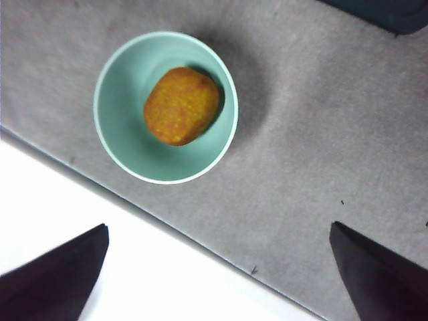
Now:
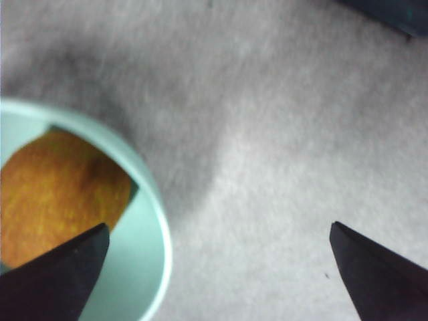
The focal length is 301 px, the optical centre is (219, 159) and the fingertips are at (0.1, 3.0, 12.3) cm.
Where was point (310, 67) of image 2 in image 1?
[332, 48]
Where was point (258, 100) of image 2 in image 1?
[299, 66]
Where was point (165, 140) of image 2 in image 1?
[241, 87]
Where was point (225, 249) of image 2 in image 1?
[268, 168]
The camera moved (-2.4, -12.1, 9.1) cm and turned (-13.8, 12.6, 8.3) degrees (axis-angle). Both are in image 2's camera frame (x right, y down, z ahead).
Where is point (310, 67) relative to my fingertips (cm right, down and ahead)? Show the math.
Match in image 1: (332, 48)
Lens distortion: small
With the camera's turn undone = (332, 48) rotated by (13.8, -12.6, -8.3) degrees = (247, -48)
Parallax in y = -48 - 67 = -115 px
Pixels from centre = -48 - 159 = -207 px
Depth = (focal length · move down - pixels from centre · move ahead) / parallax = (301 · (-12.1) - (-207) · 9.1) / (-115) = (-3642.1 - (-1883.7)) / (-115) = -1758.4 / (-115) = 15.3 cm
Right of the camera = (x - centre x) · depth / focal length = (310 - 219) · 15.3 / 301 = 4.6 cm
Down from the camera = (y - centre y) · depth / focal length = (67 - 159) · 15.3 / 301 = -4.7 cm
From the fingertips = (right, down, depth) - fingertips = (4.6, -4.7, 15.3) - (0.1, 3.0, 12.3) = (4.5, -7.7, 3.0) cm
Would the fingertips close on that exact spot? no
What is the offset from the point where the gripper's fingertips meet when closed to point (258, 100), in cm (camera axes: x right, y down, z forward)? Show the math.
Match in image 1: (299, 66)
Lens distortion: small
With the camera's turn undone = (299, 66) rotated by (13.8, -12.6, -8.3) degrees = (215, -24)
Parallax in y = -24 - 100 = -124 px
Pixels from centre = -24 - 159 = -183 px
Depth = (focal length · move down - pixels from centre · move ahead) / parallax = (301 · (-12.1) - (-183) · 9.1) / (-124) = (-3642.1 - (-1665.3)) / (-124) = -1976.8 / (-124) = 15.9 cm
Right of the camera = (x - centre x) · depth / focal length = (258 - 219) · 15.9 / 301 = 2.1 cm
Down from the camera = (y - centre y) · depth / focal length = (100 - 159) · 15.9 / 301 = -3.1 cm
From the fingertips = (right, down, depth) - fingertips = (2.1, -3.1, 15.9) - (0.1, 3.0, 12.3) = (2.0, -6.1, 3.6) cm
Would the fingertips close on that exact spot? no
